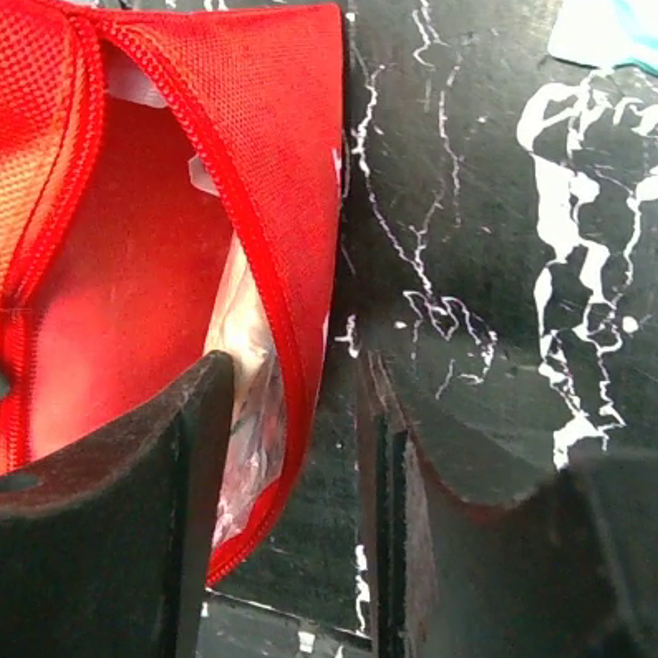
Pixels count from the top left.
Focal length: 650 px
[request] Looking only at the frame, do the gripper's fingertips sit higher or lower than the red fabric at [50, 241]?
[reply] lower
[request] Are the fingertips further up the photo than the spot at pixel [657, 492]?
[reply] yes
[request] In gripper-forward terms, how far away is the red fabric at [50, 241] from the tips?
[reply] roughly 0.7 cm
